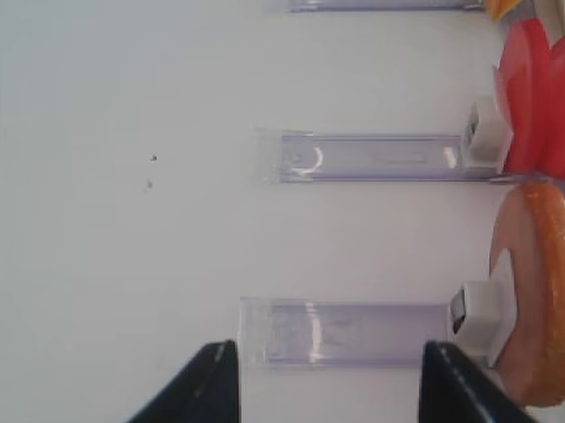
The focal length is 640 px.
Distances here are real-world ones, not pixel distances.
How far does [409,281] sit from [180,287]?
0.123 m

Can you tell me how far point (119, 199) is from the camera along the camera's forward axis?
38.2cm

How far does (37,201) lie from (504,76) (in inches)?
10.95

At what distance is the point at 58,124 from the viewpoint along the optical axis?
416 mm

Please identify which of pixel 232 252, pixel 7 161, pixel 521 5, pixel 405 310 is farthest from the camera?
pixel 521 5

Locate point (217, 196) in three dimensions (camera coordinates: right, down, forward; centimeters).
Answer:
(-3.8, -0.9, 37.9)

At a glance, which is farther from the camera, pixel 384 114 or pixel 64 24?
pixel 64 24

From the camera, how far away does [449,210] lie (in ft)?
1.188

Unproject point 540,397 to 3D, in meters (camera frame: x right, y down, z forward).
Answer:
(0.103, 0.074, 0.249)

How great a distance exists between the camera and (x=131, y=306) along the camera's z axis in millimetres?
344

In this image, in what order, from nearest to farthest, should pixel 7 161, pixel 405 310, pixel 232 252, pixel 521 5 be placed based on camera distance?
pixel 405 310 < pixel 232 252 < pixel 7 161 < pixel 521 5

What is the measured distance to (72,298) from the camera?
1.146ft

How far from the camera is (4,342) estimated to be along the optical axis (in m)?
0.339

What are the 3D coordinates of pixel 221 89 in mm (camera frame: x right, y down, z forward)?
(-40, -80, 425)

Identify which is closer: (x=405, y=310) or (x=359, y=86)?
(x=405, y=310)

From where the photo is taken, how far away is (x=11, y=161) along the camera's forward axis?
0.402 meters

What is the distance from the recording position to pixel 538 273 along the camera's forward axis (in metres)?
0.240

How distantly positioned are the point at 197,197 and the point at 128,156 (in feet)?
0.180

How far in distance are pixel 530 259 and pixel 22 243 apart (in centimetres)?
27.2

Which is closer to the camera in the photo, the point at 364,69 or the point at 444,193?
the point at 444,193

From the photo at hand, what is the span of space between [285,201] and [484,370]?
0.472ft

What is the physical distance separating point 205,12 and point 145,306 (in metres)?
0.229

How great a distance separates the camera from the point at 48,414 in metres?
0.317
